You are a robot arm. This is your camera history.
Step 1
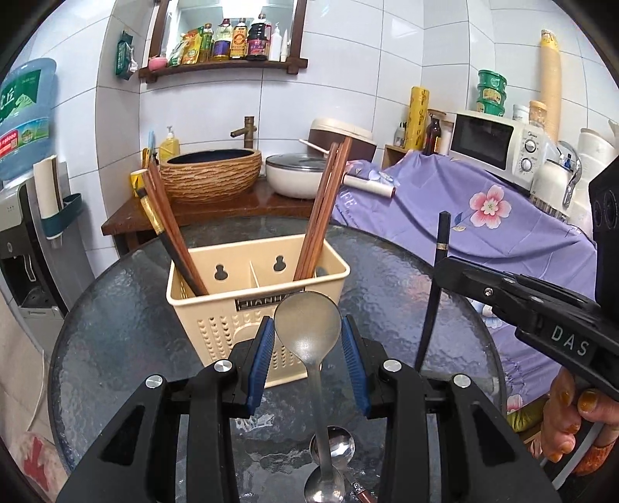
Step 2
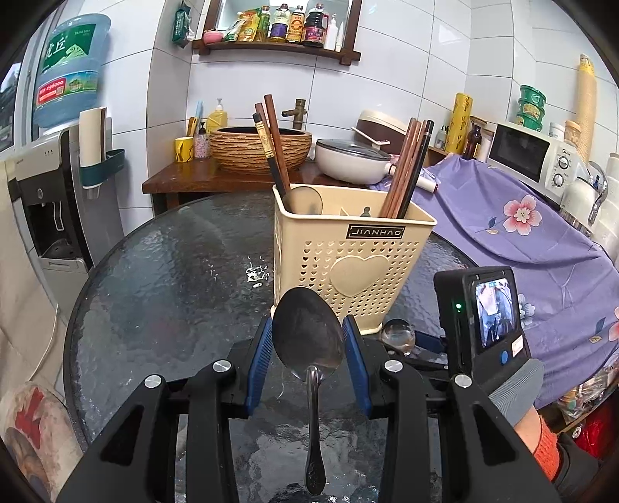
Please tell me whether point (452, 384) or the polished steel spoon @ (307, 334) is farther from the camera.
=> the polished steel spoon @ (307, 334)
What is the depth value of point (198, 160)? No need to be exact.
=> approximately 864mm
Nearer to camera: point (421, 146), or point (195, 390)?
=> point (195, 390)
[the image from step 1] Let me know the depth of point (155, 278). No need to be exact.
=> approximately 387mm
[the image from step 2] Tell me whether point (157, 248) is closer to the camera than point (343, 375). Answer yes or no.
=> no
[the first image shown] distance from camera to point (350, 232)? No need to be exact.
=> approximately 618mm
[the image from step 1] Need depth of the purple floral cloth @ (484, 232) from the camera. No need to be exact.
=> approximately 613mm
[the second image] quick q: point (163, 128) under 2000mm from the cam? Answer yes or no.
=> yes
